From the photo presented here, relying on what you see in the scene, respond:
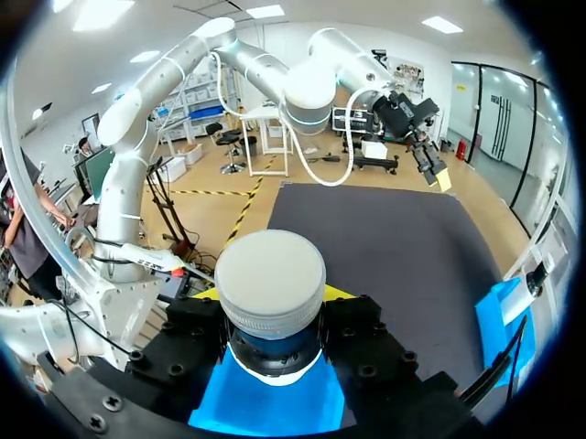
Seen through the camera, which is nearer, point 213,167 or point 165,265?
point 165,265

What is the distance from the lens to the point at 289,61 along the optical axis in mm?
2969

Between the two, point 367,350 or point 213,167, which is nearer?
point 367,350

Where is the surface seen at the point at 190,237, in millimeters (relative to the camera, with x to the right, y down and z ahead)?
(-779, 198, 1518)

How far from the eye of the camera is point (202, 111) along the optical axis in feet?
11.374

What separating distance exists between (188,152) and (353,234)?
9.646 ft

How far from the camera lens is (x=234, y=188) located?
6.753ft

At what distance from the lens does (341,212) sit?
49.3 centimetres

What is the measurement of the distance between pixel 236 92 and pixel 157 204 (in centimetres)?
333.0

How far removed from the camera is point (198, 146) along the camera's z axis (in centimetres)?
277.4

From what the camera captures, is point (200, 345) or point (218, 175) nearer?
point (200, 345)

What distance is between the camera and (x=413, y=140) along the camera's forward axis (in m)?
0.245

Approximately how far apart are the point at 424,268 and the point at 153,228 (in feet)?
6.771

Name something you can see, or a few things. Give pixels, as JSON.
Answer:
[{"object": "grey cap", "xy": [269, 278]}]

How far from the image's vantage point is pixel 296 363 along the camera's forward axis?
7.8cm

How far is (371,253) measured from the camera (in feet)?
1.257

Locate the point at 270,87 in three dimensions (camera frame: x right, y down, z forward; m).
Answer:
(-0.027, -0.289, 0.373)

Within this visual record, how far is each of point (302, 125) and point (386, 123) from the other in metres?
0.179
